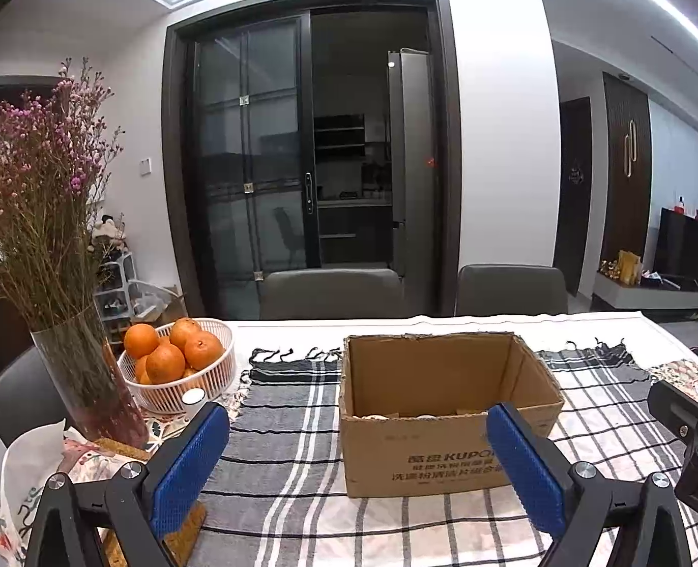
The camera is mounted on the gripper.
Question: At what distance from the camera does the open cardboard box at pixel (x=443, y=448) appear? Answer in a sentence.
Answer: The distance between the lens and the open cardboard box at pixel (x=443, y=448) is 0.27 m.

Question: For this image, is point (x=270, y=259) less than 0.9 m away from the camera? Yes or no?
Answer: no

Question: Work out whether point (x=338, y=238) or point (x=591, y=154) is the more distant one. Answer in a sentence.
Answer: Of point (x=338, y=238) and point (x=591, y=154), the one farther from the camera is point (x=338, y=238).

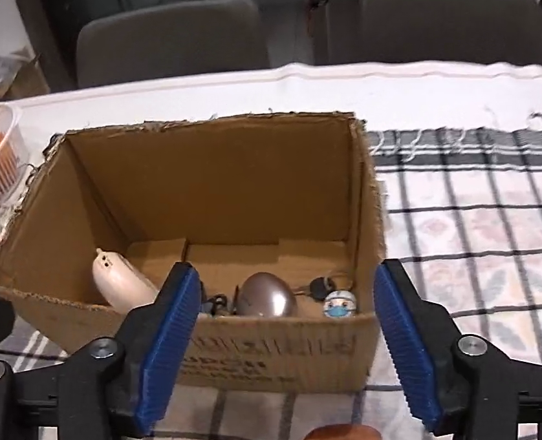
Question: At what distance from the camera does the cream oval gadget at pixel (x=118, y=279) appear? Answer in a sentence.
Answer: The distance between the lens and the cream oval gadget at pixel (x=118, y=279) is 0.28 m.

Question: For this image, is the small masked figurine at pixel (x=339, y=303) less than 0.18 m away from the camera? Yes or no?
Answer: no

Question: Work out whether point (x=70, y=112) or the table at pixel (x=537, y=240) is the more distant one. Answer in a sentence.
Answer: Of point (x=70, y=112) and the table at pixel (x=537, y=240), the one farther from the camera is point (x=70, y=112).

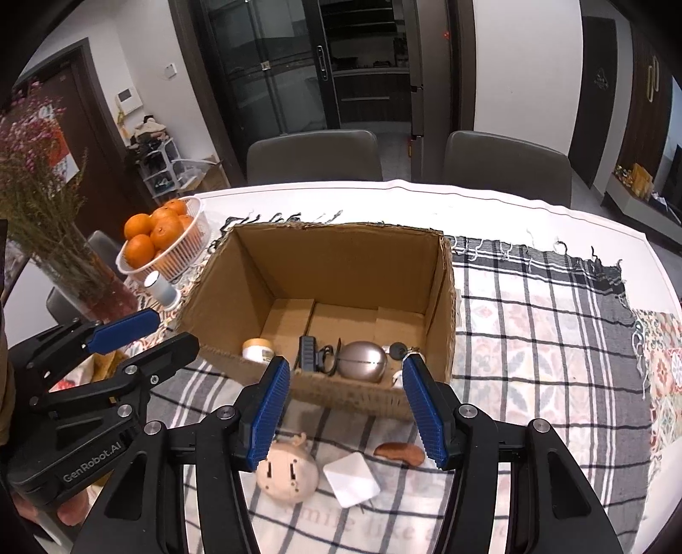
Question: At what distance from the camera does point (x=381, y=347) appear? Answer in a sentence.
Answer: The distance between the lens and point (x=381, y=347) is 0.29 m.

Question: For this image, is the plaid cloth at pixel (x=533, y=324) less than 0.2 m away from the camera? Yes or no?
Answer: no

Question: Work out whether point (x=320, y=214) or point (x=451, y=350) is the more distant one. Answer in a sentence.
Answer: Of point (x=320, y=214) and point (x=451, y=350), the one farther from the camera is point (x=320, y=214).

